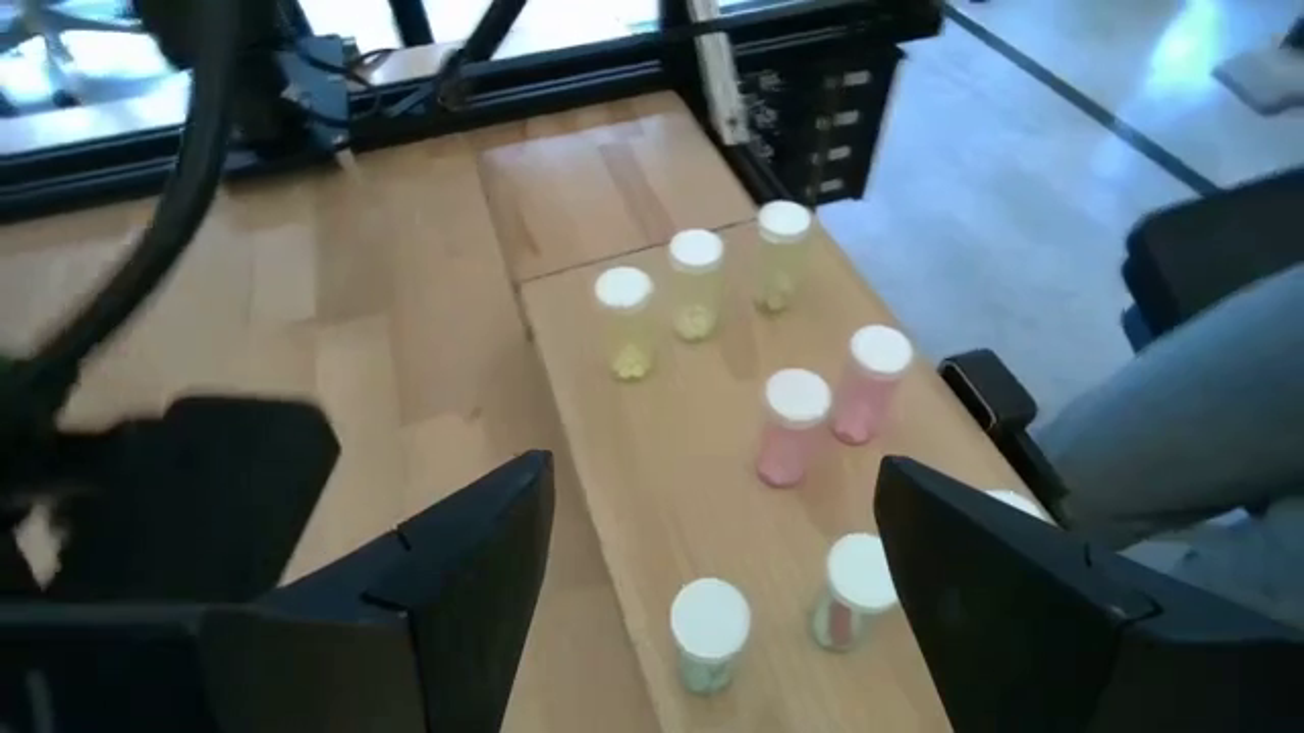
- Turn the image upside down: which of the white cap @ (708, 609) or the small bottle @ (799, 398) would now appear higher?
- The white cap
- Moving sideways at a steady speed, the pink bottle @ (881, 359) would exit the picture quickest by heading which way, right or left?
- Right
